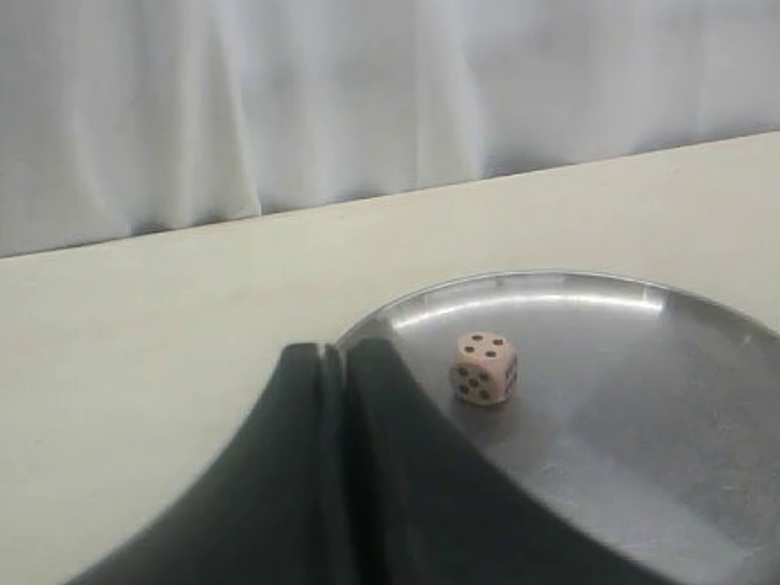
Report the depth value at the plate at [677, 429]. 41.6 cm
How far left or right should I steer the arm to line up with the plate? 16.0 cm to the right
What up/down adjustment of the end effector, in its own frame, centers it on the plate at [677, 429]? 17.1 cm down
